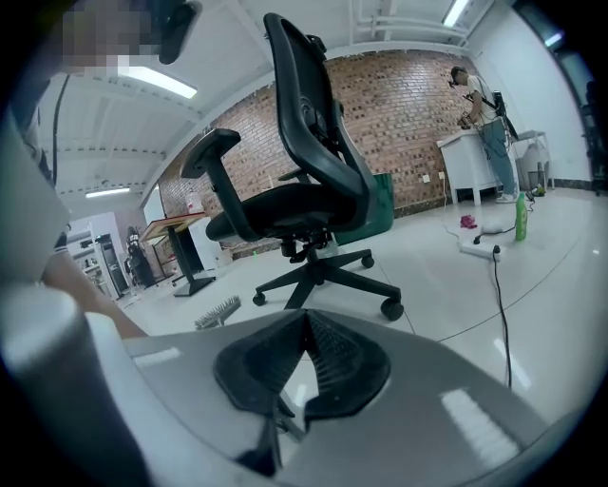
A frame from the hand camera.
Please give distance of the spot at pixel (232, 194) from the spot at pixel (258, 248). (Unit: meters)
about 1.914 m
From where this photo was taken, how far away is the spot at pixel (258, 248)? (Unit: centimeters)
about 210.3 cm
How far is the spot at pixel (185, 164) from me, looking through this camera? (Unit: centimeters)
about 27.6 cm
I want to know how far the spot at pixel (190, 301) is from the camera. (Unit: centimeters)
about 97.4 cm
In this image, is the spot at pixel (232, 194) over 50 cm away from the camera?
no
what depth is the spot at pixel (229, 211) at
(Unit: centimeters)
about 29.6 cm
